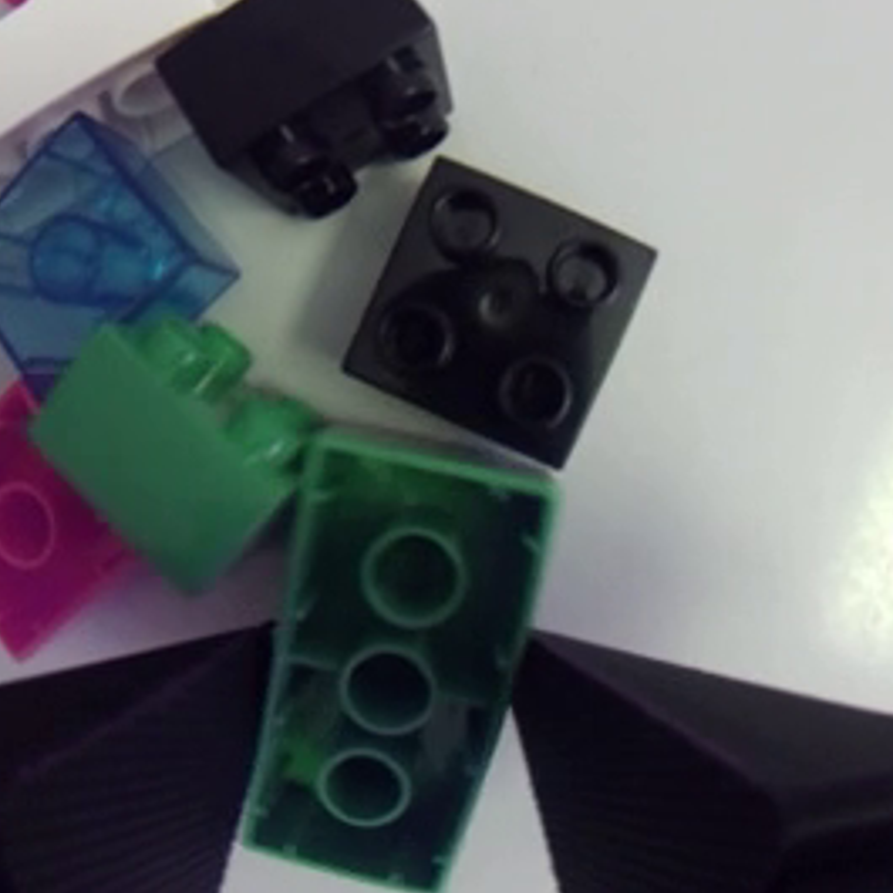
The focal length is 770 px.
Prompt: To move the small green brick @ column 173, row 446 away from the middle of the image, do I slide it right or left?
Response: left

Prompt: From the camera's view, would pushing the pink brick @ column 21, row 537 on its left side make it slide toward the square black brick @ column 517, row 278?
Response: yes

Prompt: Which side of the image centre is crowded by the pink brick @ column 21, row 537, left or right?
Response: left

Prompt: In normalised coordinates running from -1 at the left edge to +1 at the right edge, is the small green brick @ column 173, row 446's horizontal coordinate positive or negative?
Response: negative

